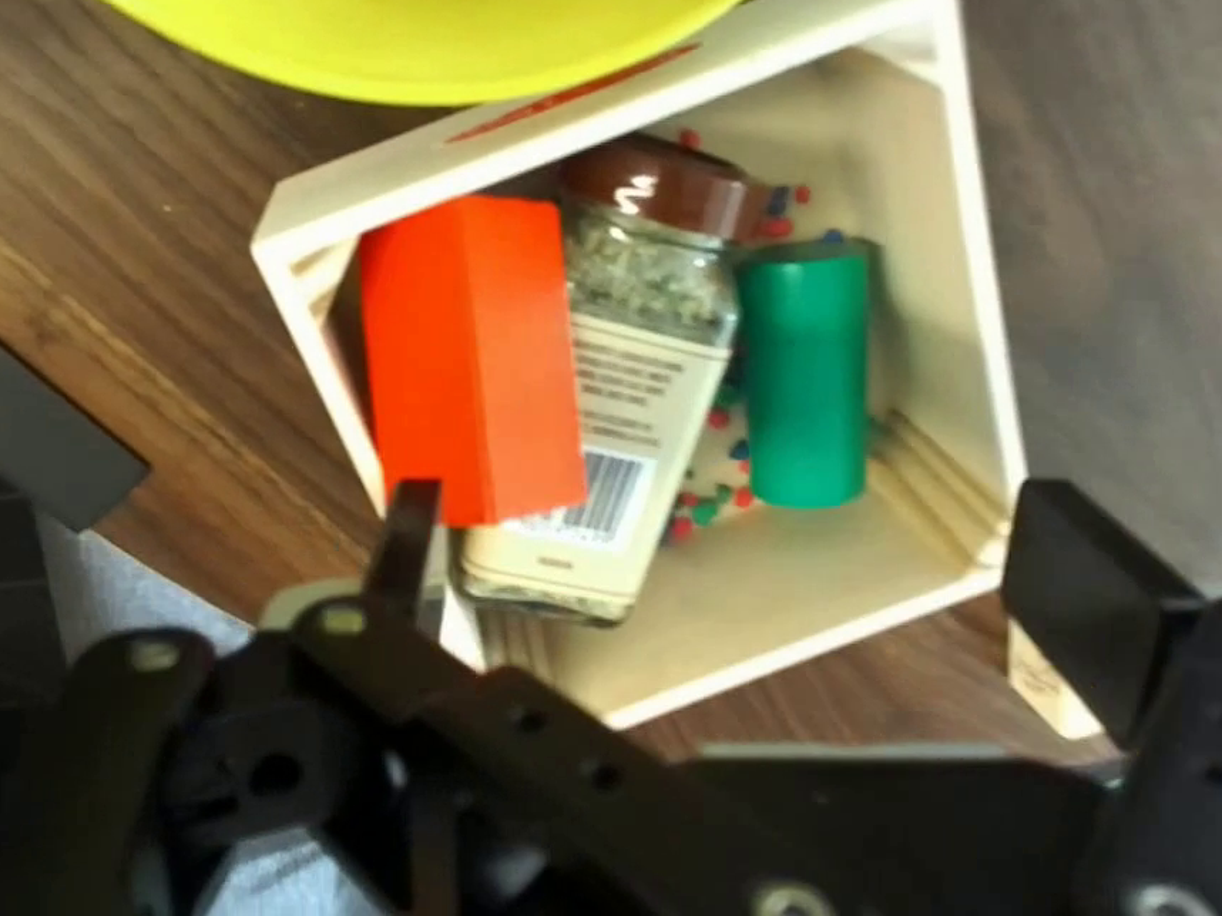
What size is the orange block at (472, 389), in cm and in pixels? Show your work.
True span ~ 5.9 cm
Endpoints: (455, 199), (485, 523)
Apparent span = sqrt((485 - 455)**2 + (523 - 199)**2) = 325 px
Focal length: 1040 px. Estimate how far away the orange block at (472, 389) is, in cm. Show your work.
Depth = focal length * true span / apparent span = 1040 * 5.9 / 325 = 18.9 cm
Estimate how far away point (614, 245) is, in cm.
21.9
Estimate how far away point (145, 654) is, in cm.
10.5
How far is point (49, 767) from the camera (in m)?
0.091
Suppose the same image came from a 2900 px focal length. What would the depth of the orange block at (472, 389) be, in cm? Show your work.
Depth = focal length * true span / apparent span = 2900 * 5.9 / 325 = 52.6 cm
